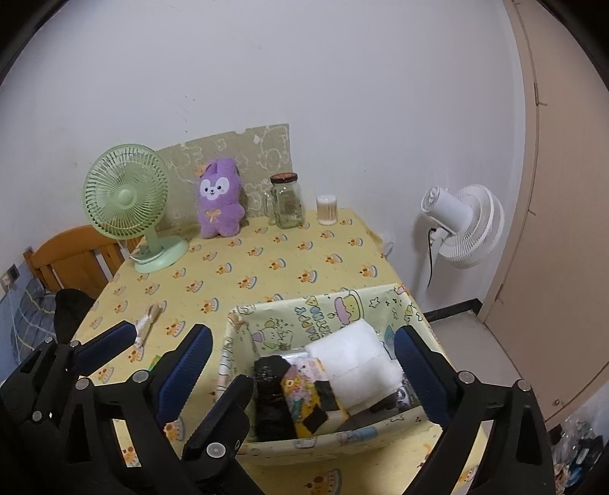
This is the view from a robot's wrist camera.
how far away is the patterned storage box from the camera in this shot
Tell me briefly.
I'd estimate 26.0 cm.
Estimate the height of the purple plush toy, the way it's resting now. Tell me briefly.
I'd say 18.5 cm.
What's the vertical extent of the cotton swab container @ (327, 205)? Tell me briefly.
It's 7.0 cm tall.
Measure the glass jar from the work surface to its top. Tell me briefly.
I'd say 13.5 cm.
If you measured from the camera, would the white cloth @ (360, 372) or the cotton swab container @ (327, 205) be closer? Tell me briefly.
I'd say the white cloth.
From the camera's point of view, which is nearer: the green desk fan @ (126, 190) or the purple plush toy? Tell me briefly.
The green desk fan is nearer.
